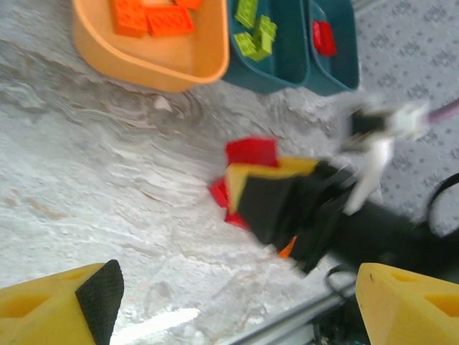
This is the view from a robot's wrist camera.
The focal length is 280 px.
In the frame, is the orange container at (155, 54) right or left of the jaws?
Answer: left
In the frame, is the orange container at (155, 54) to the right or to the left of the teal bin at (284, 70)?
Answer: left
